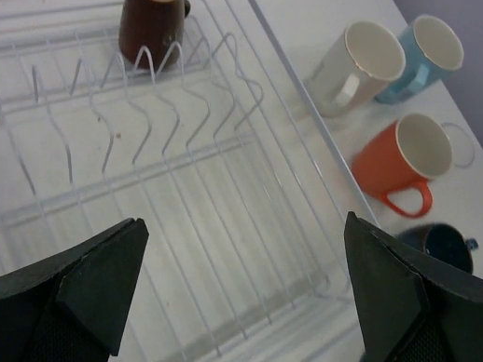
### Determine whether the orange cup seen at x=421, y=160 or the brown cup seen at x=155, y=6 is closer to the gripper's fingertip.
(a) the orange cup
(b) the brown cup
b

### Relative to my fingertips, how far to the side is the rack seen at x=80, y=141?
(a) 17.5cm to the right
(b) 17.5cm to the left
b

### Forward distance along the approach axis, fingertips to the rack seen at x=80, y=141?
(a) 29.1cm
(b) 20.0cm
b

